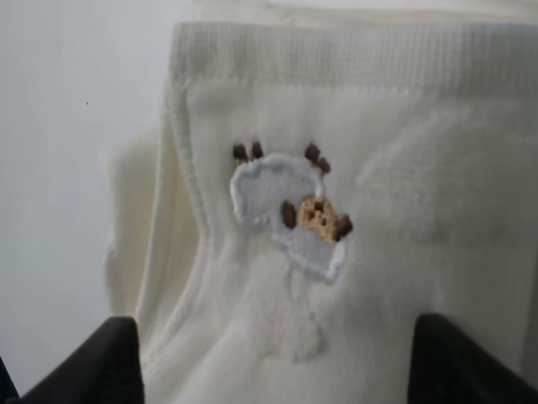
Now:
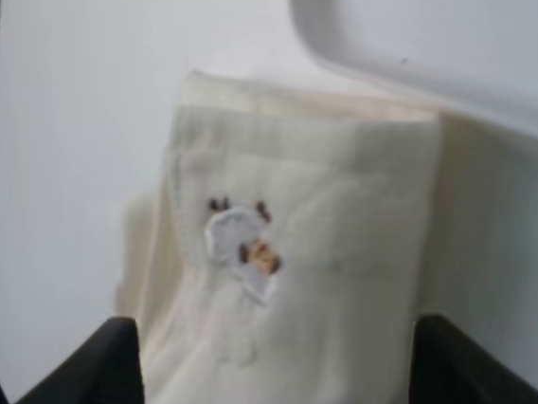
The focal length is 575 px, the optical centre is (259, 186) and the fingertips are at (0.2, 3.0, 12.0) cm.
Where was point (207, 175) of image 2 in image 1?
[228, 114]
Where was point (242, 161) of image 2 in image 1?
[278, 93]
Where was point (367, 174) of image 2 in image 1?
[483, 102]
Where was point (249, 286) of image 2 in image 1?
[300, 257]
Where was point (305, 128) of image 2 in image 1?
[377, 40]
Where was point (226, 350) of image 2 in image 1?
[272, 339]
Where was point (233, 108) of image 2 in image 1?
[259, 24]
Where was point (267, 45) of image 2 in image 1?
out of view
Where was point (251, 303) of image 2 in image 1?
[305, 278]
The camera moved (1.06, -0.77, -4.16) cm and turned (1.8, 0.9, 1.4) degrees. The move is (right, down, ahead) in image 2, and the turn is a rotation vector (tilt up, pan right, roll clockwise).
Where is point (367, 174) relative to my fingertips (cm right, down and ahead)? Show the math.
Match in image 1: (483, 102)
Lens distortion: small
With the camera's turn undone = (483, 102) rotated by (-1.8, -0.9, -1.4) degrees = (470, 116)
Parallax in x = 470 − 367 = 103 px
Pixels from centre = 470 − 259 = 211 px
Depth = (focal length × move right − pixels from centre × move ahead) / parallax = (575 × 1.06 − 211 × (-4.16)) / 103 = (609.5 − (-877.76)) / 103 = 1487.26 / 103 = 14.4 cm
Right of the camera = (x − centre x) × depth / focal length = (367 − 259) × 14.4 / 575 = 2.7 cm
Down from the camera = (y − centre y) × depth / focal length = (174 − 186) × 14.4 / 575 = -0.3 cm
Offset = (right, down, depth) − fingertips = (2.7, -0.3, 14.4) − (0.2, 3.0, 12.0) = (2.5, -3.3, 2.4) cm
Would closing now pinch that exact spot? no
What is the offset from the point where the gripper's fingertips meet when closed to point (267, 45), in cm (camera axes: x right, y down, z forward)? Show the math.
Match in image 1: out of view, so can't triangulate
Depth by eye ≈ 21.8 cm
Right of the camera = (x − centre x) × depth / focal length = (267 − 259) × 21.8 / 575 = 0.3 cm
Down from the camera = (y − centre y) × depth / focal length = (45 − 186) × 21.8 / 575 = -5.3 cm
Offset = (right, down, depth) − fingertips = (0.3, -5.3, 21.8) − (0.2, 3.0, 12.0) = (0.1, -8.3, 9.8) cm
Would closing now pinch that exact spot? no
